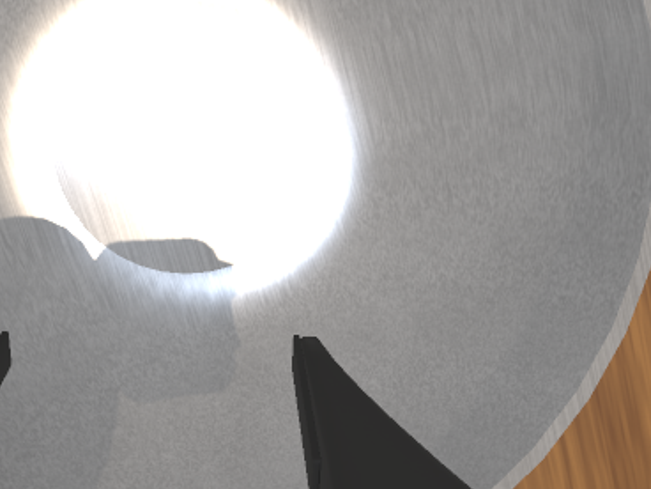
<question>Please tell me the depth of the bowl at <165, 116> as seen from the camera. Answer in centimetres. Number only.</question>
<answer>13.7</answer>
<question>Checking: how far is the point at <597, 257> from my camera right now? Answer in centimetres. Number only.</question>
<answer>13.0</answer>
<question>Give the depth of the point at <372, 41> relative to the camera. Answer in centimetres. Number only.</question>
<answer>14.4</answer>
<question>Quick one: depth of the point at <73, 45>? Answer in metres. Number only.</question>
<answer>0.127</answer>
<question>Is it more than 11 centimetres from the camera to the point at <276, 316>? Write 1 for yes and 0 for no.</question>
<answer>1</answer>
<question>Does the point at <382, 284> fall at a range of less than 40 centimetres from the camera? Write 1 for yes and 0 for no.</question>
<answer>1</answer>
